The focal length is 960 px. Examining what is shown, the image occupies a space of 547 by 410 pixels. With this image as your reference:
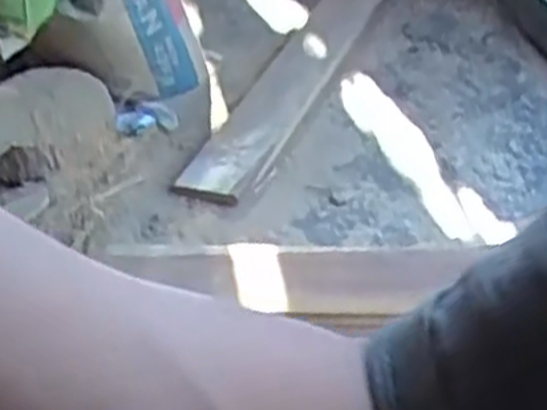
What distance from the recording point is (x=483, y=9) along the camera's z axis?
1446 mm

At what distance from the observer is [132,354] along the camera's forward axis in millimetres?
257

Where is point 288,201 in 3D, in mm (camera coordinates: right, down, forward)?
(19, -5, 1171)

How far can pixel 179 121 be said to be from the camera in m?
1.333

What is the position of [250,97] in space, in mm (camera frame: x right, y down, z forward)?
(-31, -144, 1299)

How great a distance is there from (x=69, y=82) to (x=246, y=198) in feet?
0.974

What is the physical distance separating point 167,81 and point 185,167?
173mm

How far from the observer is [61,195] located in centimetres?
126.3

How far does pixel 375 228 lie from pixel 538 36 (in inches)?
17.73

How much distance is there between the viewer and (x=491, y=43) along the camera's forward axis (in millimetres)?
1370

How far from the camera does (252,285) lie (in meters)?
1.030

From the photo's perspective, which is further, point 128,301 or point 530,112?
point 530,112

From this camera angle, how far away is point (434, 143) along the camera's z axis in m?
1.237

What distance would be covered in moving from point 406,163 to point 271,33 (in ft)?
1.338

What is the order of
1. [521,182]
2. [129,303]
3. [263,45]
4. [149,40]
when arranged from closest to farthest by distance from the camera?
[129,303]
[521,182]
[149,40]
[263,45]

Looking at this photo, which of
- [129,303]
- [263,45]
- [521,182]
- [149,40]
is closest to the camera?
[129,303]

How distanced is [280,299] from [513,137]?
1.295 ft

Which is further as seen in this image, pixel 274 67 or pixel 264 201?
pixel 274 67

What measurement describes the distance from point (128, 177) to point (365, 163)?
302 mm

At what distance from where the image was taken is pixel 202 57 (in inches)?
55.86

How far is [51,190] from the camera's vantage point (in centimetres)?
123.6

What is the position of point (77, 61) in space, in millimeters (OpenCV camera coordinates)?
(-254, -186, 1271)
